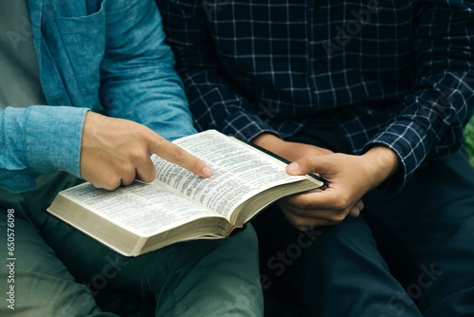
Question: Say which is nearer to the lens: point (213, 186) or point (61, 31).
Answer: point (213, 186)

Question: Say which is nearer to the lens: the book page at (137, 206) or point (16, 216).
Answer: the book page at (137, 206)

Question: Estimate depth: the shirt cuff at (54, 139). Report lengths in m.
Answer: around 0.898 meters

